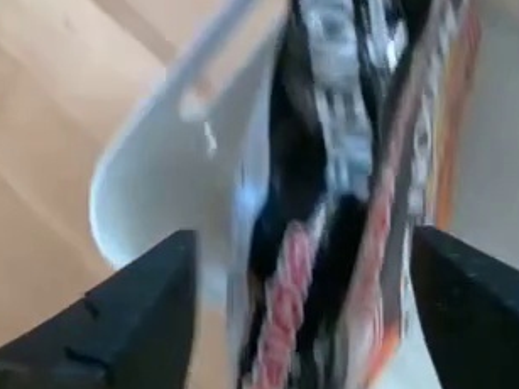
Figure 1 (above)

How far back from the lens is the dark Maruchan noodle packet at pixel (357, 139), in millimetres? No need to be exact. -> 107
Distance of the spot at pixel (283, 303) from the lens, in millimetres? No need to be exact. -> 107
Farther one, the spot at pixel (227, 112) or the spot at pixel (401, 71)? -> spot at pixel (227, 112)
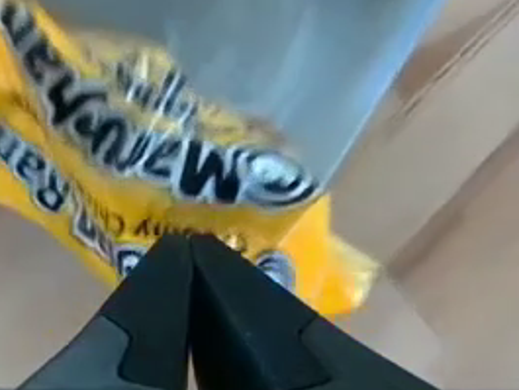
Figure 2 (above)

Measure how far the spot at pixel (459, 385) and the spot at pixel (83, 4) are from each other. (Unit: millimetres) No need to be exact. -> 220
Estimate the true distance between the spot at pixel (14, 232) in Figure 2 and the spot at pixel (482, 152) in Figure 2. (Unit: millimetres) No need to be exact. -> 209
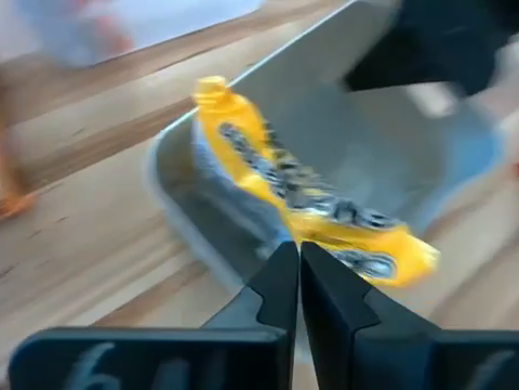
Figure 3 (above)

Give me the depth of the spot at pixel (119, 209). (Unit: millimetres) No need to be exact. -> 228
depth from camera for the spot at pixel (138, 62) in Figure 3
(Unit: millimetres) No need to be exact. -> 257
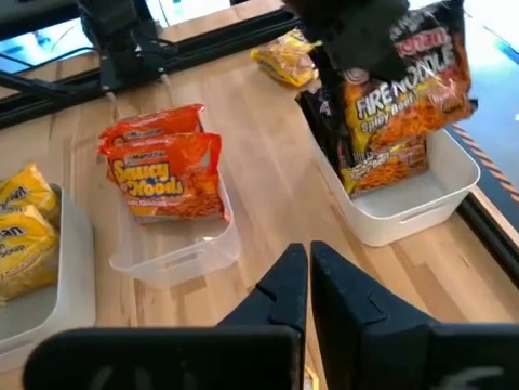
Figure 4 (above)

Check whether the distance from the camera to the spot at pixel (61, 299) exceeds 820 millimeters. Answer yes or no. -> no
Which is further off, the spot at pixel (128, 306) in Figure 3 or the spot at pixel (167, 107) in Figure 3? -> spot at pixel (167, 107) in Figure 3
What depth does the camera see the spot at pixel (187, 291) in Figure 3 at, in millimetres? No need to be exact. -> 226
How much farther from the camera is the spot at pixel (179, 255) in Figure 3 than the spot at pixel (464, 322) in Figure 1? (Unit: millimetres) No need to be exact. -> 147
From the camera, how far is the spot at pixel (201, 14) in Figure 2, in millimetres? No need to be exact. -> 252
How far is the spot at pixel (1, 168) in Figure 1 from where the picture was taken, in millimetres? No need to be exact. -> 246
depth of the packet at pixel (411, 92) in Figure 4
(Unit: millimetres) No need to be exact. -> 317
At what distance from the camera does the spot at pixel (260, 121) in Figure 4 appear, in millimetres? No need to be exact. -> 576
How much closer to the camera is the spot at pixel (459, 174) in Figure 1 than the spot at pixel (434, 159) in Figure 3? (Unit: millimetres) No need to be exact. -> 85
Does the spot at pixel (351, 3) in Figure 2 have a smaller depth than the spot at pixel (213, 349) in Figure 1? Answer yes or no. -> no
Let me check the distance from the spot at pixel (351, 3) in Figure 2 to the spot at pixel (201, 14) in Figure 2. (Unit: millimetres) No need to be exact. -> 68
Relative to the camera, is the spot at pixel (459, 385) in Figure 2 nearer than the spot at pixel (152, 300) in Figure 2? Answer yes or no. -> no
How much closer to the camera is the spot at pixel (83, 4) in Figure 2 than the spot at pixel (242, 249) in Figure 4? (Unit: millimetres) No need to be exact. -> 215
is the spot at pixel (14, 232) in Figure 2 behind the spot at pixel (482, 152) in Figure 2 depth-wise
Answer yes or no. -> no
